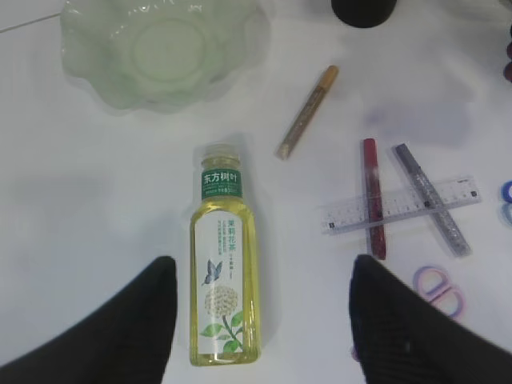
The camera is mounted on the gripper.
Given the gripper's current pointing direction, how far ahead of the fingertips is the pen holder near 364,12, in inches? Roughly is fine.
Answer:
16 inches
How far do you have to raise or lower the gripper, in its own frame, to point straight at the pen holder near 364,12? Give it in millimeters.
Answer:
up by 89 millimeters
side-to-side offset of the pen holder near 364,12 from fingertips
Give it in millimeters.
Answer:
right by 124 millimeters
